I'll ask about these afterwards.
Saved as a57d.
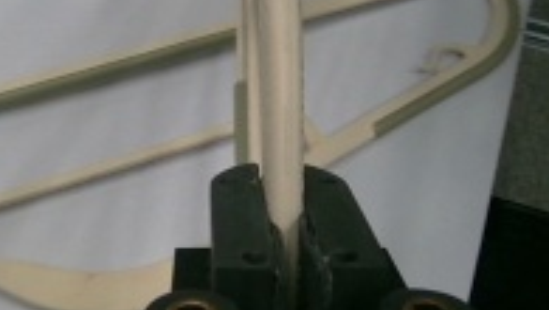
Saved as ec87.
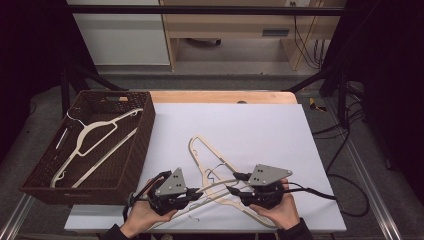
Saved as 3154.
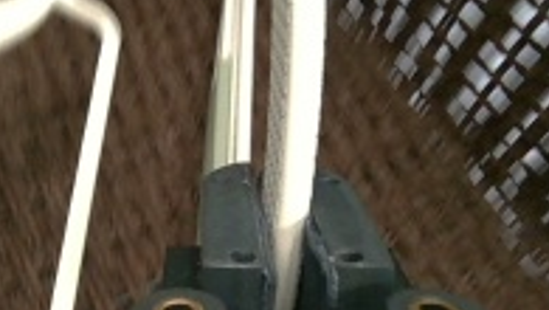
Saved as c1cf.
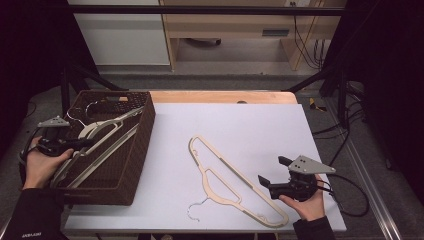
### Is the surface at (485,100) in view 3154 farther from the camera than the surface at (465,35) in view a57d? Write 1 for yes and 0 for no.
0

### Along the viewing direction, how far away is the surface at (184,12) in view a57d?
~31.0 cm

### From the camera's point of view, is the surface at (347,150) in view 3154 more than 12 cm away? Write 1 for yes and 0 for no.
1

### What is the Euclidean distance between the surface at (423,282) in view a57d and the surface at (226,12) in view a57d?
~16.5 cm

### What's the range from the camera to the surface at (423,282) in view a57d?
~22.9 cm

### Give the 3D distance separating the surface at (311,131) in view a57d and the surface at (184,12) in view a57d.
~9.7 cm

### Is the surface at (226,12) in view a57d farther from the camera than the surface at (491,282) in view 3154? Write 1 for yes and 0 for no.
1

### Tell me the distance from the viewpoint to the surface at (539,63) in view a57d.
~124.3 cm

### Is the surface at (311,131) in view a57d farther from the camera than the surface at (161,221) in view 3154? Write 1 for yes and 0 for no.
1

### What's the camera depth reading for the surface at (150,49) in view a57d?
~28.3 cm

